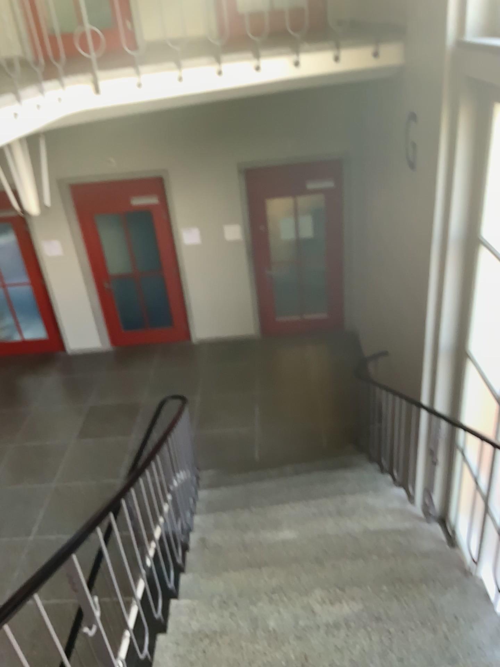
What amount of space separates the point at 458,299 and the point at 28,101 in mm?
3039

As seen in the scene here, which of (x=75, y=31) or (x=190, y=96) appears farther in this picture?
(x=190, y=96)

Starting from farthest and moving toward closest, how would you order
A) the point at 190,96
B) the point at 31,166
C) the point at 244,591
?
the point at 31,166, the point at 190,96, the point at 244,591

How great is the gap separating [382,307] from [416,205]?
109 centimetres

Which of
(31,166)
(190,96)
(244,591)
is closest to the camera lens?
(244,591)

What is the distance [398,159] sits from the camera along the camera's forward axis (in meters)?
4.23

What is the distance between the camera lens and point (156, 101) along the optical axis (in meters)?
3.95

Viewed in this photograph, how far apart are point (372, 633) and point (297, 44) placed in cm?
375

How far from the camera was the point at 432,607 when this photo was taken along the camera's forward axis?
106 inches

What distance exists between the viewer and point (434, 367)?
4191 mm

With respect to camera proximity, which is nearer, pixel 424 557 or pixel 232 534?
pixel 424 557

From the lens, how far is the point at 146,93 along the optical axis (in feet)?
12.6

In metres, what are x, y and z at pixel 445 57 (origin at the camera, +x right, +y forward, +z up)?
(1.14, 3.30, 1.61)

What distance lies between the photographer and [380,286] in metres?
4.97

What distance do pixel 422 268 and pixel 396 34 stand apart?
1702 mm

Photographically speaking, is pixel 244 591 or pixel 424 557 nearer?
pixel 244 591

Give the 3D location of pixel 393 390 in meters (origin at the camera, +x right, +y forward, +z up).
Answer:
(1.24, 4.91, -0.52)

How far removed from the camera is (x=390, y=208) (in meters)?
4.58

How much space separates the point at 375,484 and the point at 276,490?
0.80 meters

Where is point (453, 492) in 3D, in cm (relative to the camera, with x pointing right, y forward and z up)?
(115, 319, -91)

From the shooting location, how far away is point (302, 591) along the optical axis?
2928mm

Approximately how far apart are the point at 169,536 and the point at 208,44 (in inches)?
131

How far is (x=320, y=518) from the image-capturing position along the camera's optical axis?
3.94m
